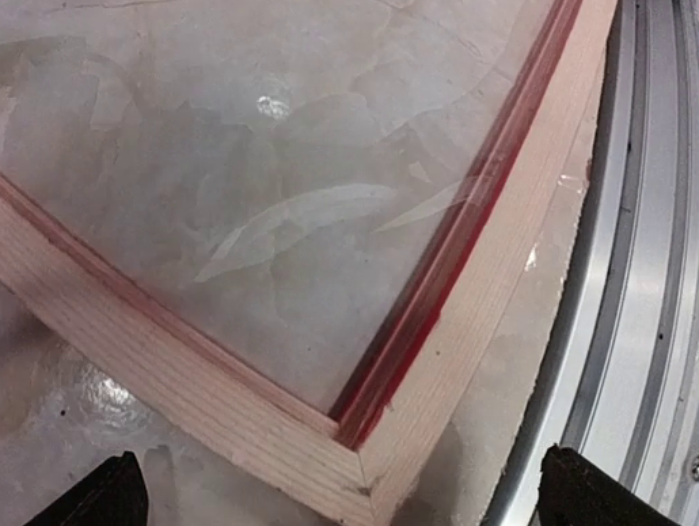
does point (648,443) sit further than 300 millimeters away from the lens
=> No
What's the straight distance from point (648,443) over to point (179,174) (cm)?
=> 17.5
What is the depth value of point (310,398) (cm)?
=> 12.0
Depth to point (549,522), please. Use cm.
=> 8.9
